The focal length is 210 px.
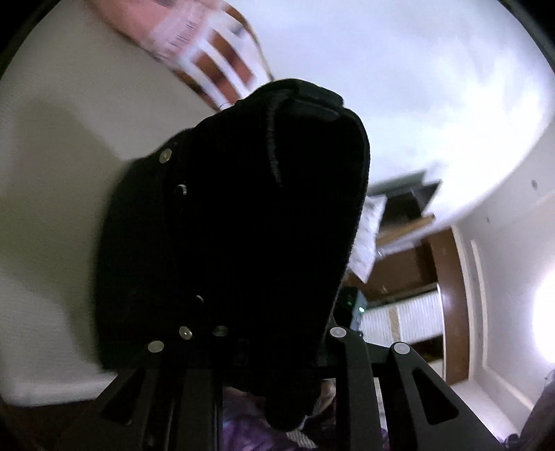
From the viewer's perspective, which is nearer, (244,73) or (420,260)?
(244,73)

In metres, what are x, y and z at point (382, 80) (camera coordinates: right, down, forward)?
(0.370, -0.549, 0.542)

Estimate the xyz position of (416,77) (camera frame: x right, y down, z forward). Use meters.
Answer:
(0.509, -0.580, 0.497)

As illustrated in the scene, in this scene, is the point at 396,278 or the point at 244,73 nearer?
the point at 244,73

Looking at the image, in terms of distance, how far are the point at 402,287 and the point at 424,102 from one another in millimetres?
3518

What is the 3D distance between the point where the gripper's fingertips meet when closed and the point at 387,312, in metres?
3.86

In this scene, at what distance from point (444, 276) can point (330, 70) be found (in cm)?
399.1

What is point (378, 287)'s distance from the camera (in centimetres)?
350.0

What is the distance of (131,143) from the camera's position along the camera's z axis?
8.21 inches

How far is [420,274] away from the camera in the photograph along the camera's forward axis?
10.690 feet

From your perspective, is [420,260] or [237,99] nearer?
[237,99]

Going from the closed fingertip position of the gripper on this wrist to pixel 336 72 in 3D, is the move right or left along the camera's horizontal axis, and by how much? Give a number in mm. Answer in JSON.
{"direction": "right", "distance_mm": 191}

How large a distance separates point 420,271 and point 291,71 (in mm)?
3977

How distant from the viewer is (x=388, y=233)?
2350 millimetres

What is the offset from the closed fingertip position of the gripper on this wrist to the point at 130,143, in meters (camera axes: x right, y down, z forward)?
(-0.187, -0.151, 0.076)

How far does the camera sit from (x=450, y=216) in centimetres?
244.1

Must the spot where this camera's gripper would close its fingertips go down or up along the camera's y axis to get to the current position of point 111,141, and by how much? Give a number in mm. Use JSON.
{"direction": "up", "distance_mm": 147}

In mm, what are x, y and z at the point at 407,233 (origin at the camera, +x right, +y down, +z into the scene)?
(1579, -21, 2270)

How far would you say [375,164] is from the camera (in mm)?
1087

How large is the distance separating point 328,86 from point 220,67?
1.430ft

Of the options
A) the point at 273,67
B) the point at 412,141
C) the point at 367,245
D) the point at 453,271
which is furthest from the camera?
the point at 453,271

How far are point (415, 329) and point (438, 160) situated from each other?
3.18 metres

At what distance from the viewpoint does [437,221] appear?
258.6 centimetres

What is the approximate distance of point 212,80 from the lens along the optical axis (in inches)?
12.87

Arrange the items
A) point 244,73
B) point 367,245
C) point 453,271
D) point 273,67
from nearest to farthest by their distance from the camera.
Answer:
point 244,73, point 273,67, point 367,245, point 453,271

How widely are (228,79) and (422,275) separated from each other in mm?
4152

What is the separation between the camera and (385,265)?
3.58 meters
